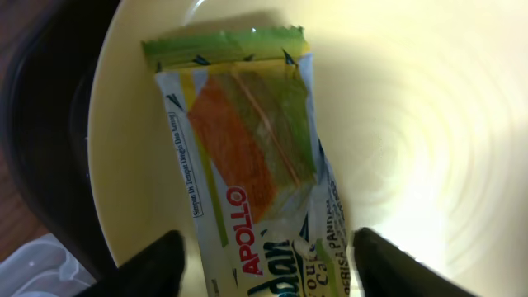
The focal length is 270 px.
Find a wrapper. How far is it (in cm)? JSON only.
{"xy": [235, 77], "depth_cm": 8.5}
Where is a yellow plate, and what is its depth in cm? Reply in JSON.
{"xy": [421, 64], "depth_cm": 9.3}
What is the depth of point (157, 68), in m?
0.088
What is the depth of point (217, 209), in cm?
9.0
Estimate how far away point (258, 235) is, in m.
0.090
